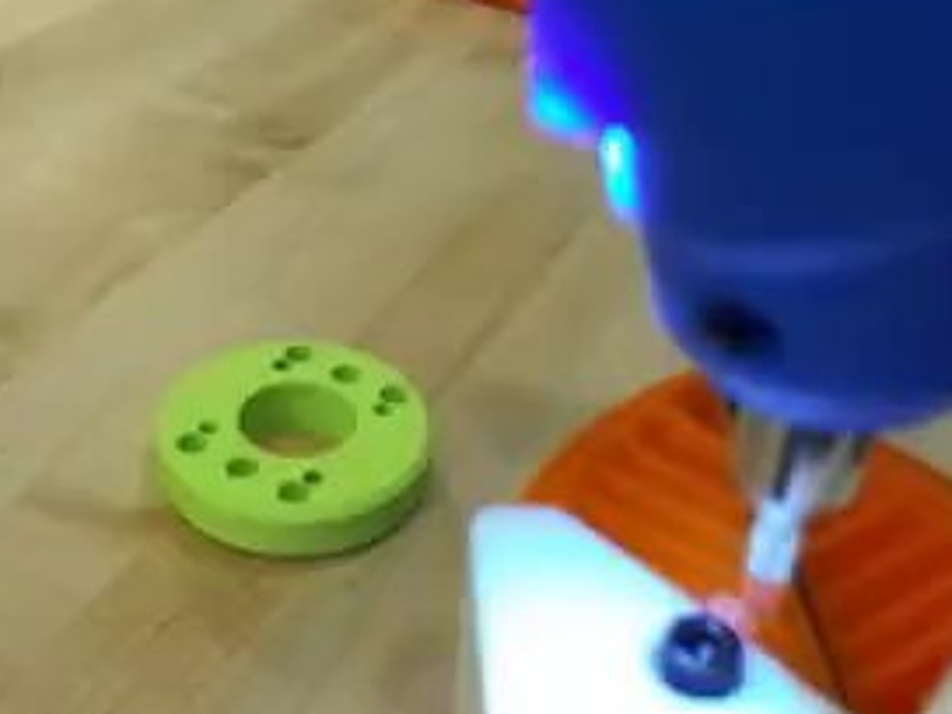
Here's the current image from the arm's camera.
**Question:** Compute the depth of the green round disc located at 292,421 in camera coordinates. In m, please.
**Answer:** 0.426

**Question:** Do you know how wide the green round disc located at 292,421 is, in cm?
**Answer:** 8.5

